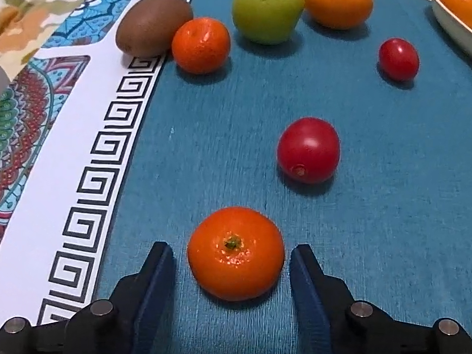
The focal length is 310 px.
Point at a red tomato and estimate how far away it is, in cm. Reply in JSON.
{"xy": [307, 152], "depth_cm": 13.1}
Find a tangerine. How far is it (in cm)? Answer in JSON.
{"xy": [236, 248], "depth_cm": 10.3}
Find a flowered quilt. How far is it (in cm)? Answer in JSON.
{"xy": [7, 0], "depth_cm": 62.5}
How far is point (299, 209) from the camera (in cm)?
14.1
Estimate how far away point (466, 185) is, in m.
0.145
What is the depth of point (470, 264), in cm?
11.9
